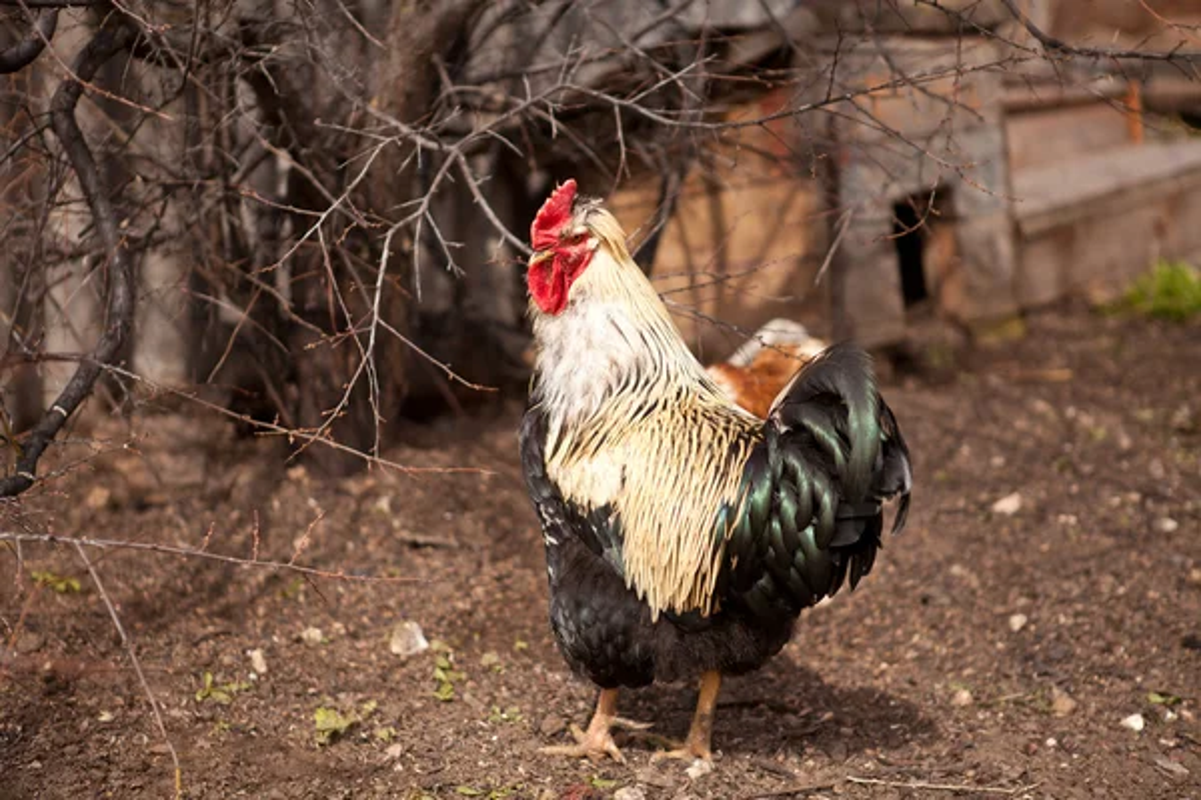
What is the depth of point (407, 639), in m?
4.777
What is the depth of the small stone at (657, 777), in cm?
398.6
